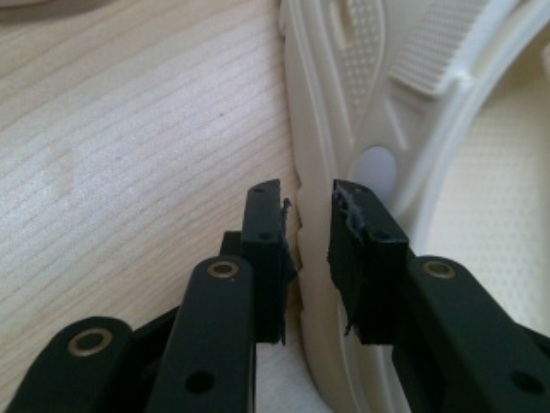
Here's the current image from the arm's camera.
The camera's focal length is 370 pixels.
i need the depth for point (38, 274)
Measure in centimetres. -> 12.3 cm
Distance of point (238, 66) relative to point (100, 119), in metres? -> 0.056 m
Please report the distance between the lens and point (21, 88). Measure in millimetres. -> 128 mm
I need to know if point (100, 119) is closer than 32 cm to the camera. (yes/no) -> yes
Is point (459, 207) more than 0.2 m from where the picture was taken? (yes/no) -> no
